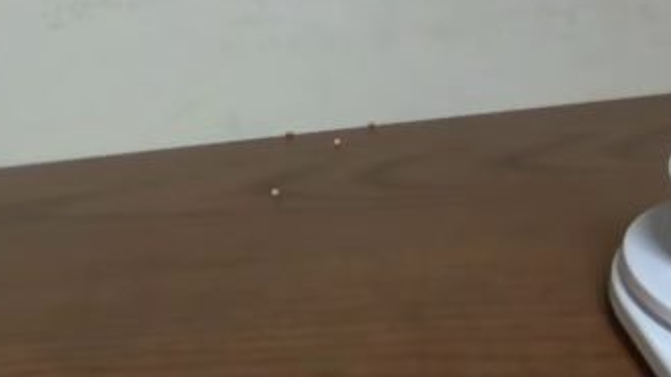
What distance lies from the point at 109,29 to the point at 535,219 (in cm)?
37.3

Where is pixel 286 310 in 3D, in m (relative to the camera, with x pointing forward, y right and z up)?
(0.385, -0.029, -0.072)

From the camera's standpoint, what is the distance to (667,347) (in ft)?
1.00

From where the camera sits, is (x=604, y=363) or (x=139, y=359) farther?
(x=139, y=359)

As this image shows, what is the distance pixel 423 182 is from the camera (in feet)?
1.70

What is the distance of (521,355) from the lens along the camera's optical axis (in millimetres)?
339

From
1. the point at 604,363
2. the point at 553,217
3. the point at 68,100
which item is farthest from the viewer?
the point at 68,100

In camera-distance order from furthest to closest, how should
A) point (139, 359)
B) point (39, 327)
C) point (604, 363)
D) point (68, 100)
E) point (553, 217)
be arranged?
point (68, 100)
point (553, 217)
point (39, 327)
point (139, 359)
point (604, 363)

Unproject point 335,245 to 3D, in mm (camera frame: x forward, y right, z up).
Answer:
(445, -1, -39)

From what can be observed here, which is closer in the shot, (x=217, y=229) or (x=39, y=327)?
(x=39, y=327)

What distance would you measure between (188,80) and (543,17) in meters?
0.31

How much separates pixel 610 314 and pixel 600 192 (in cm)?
14.0

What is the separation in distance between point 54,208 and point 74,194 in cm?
2.4

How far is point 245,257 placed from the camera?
44.0 cm

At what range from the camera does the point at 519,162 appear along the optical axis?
532 millimetres

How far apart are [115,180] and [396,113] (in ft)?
0.85

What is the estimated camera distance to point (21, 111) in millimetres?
579

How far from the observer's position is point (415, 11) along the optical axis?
574 millimetres

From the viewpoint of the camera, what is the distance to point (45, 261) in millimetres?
454

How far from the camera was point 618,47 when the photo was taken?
1.992 feet

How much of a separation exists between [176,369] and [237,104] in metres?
0.30

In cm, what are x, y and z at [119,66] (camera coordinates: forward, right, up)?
(56.9, -18.7, 10.5)

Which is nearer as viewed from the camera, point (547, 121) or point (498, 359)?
point (498, 359)
